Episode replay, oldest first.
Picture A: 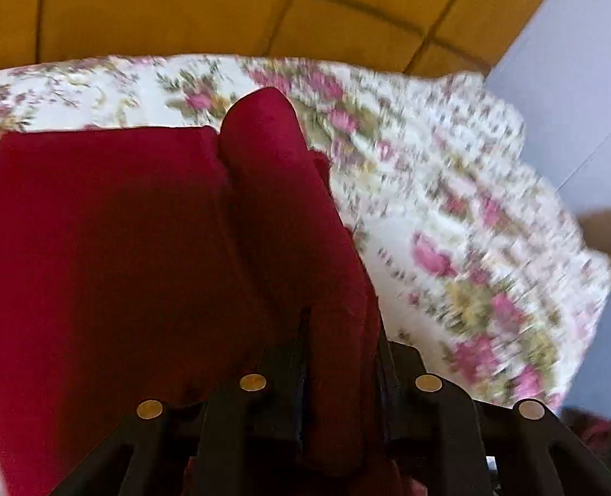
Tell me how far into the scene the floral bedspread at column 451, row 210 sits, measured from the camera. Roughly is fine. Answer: approximately 43 cm
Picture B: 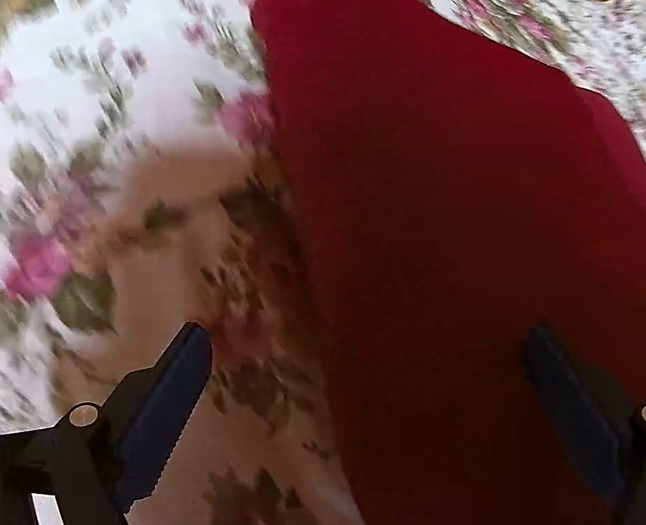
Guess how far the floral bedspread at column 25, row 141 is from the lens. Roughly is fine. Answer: approximately 15 cm
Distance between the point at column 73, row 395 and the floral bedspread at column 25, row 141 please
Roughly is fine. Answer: approximately 12 cm
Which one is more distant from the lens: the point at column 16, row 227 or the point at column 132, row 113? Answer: the point at column 132, row 113
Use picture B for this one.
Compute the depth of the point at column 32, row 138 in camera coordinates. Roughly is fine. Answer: approximately 16 cm
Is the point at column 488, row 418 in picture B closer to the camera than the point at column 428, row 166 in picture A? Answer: yes
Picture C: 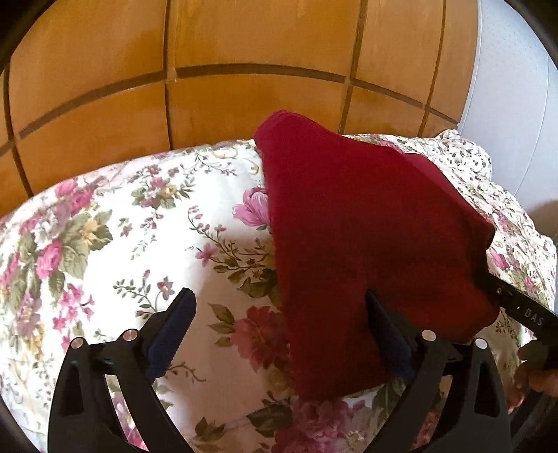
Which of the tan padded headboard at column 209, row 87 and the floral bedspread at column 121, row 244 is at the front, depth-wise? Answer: the floral bedspread
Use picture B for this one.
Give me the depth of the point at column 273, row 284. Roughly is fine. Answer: approximately 16 cm
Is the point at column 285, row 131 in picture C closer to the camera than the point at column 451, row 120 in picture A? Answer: yes
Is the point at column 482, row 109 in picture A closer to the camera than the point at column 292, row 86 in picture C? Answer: no
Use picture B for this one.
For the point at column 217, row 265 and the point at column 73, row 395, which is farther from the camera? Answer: the point at column 217, row 265
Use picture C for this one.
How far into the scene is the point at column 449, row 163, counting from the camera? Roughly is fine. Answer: approximately 49 cm
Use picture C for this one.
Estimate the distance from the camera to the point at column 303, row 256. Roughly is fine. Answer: approximately 12 cm
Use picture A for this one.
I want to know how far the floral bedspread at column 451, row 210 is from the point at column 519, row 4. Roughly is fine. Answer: approximately 75 cm
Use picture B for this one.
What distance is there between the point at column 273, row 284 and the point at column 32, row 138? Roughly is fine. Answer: approximately 13 cm
